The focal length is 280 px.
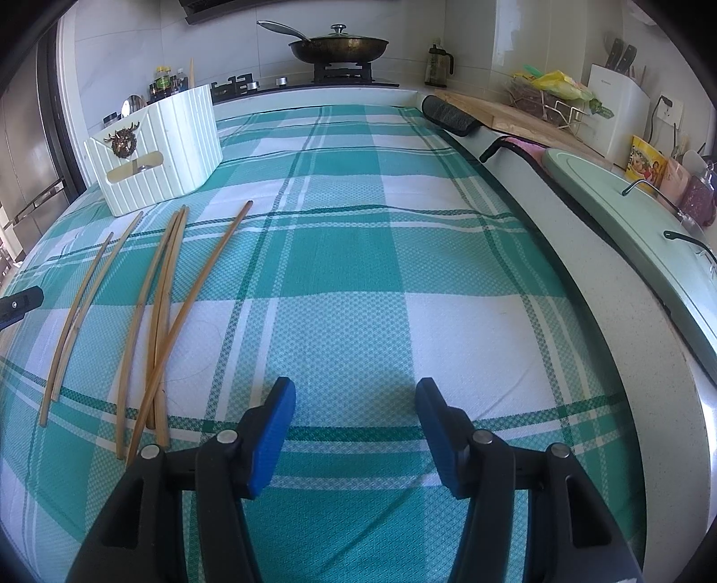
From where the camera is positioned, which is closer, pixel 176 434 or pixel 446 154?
pixel 176 434

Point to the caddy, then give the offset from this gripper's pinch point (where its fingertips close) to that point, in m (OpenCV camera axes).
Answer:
(165, 152), offset (-0.207, -0.209, 0.082)

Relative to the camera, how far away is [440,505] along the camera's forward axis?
0.088 m

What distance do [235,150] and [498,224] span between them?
38.3cm

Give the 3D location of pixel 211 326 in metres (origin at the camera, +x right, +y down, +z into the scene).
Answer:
(-0.083, 0.009, 0.145)

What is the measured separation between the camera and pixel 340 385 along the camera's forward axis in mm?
125

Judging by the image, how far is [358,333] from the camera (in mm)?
142

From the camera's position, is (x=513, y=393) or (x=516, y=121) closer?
(x=513, y=393)

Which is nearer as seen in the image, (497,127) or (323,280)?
(323,280)

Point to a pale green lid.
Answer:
(628, 215)

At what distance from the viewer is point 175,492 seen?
0.056 metres

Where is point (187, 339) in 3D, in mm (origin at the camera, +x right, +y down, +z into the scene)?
(-97, 17, 139)

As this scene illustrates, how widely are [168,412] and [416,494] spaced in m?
0.124

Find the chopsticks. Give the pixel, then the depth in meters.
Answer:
[157, 305], 0.150 meters

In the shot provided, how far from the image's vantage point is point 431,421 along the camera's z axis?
9.2 cm

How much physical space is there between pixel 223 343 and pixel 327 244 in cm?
9.7

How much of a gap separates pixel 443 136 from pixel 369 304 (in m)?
0.368

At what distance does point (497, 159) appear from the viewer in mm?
229

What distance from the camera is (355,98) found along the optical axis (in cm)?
52.0

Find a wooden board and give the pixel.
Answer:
(506, 114)

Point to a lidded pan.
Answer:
(339, 45)

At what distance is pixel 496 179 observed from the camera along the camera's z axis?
9.90 inches

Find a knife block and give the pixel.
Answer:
[620, 103]
